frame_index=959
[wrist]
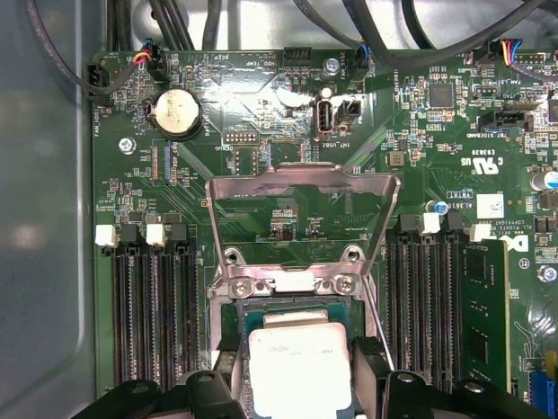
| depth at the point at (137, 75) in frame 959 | 6.5 inches |
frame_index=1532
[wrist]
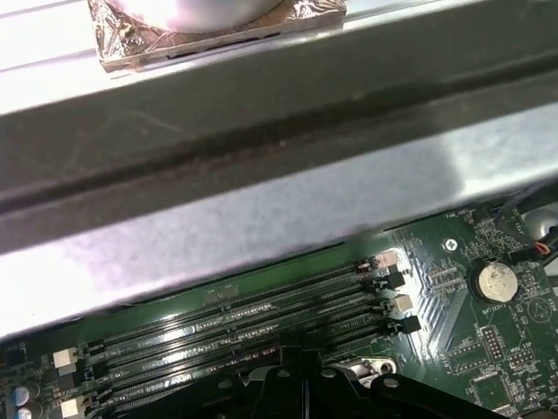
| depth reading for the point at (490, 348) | 6.9 inches |
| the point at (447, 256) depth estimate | 7.2 inches |
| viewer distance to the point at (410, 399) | 3.8 inches |
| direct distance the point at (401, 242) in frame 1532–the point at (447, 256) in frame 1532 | 1.0 inches |
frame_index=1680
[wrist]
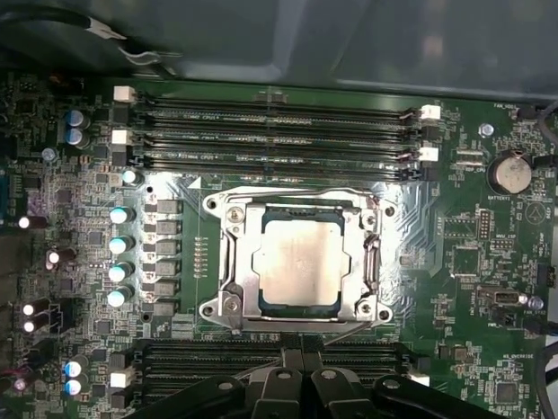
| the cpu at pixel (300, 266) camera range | 7.2 inches |
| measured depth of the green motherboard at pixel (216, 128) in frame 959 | 6.5 inches |
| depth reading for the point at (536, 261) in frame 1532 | 7.2 inches |
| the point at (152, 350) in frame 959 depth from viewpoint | 6.3 inches |
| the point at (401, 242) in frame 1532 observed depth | 7.3 inches |
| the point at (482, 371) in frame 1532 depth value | 6.8 inches |
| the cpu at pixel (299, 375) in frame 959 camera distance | 5.8 inches |
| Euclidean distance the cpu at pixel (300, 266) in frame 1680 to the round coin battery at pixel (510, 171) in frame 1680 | 4.9 inches |
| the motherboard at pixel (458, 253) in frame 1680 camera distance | 7.8 inches |
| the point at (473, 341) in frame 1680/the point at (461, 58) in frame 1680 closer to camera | The point at (461, 58) in frame 1680 |
